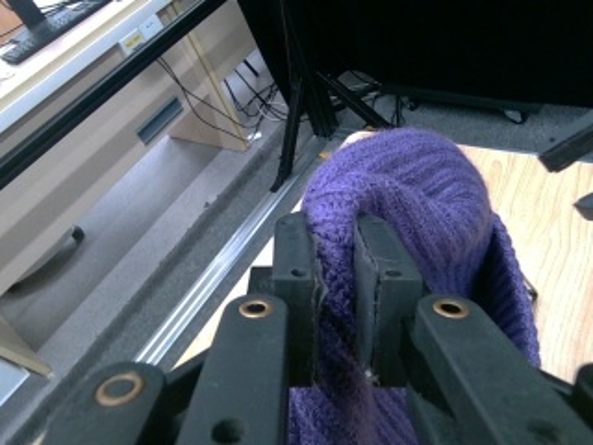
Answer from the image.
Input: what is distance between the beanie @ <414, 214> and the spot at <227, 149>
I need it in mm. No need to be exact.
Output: It comes to 1752 mm.
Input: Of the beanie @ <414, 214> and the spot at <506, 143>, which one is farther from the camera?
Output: Looks like the spot at <506, 143>.
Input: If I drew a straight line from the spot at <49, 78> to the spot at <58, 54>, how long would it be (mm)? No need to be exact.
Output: Estimated: 93 mm.
